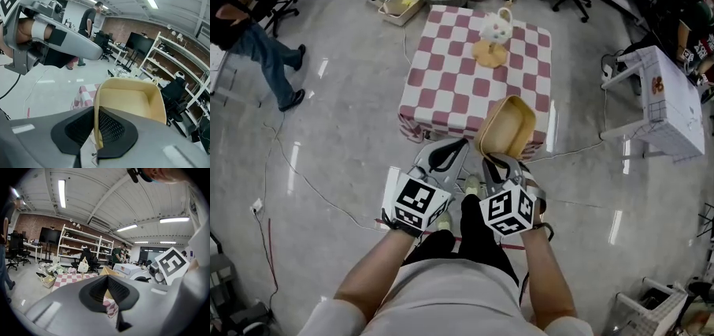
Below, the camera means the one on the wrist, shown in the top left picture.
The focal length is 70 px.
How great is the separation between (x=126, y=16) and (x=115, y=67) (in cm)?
298.4

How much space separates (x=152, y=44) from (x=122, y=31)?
2011 mm

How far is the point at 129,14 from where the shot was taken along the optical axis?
2.50m

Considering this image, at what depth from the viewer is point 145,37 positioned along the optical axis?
202.5 centimetres

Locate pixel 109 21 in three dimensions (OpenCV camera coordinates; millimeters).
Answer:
(390, -4338, 3648)

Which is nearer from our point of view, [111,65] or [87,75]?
[87,75]

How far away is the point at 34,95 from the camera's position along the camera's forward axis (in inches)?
29.75

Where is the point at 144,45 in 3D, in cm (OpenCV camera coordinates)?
(148.9, -137.2, 215.8)

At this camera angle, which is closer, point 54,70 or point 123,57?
point 54,70

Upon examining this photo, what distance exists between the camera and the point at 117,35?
3.44 metres

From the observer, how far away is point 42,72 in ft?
3.57

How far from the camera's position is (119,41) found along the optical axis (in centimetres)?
341.7

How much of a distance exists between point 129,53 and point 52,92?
3.26 m

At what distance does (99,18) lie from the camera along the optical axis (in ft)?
12.20

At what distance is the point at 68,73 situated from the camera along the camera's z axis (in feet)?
4.76

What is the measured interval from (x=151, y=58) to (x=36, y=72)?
10.554 feet

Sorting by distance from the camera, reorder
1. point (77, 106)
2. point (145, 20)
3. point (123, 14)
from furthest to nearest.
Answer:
point (123, 14), point (145, 20), point (77, 106)

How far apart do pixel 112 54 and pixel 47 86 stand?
3683 millimetres

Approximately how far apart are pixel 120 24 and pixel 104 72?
3.29 metres

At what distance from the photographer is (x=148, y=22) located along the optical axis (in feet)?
6.66

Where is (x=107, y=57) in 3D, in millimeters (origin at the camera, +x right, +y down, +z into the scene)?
(159, -1255, 3149)

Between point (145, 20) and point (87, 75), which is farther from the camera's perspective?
point (145, 20)

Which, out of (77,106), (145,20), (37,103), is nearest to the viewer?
(77,106)
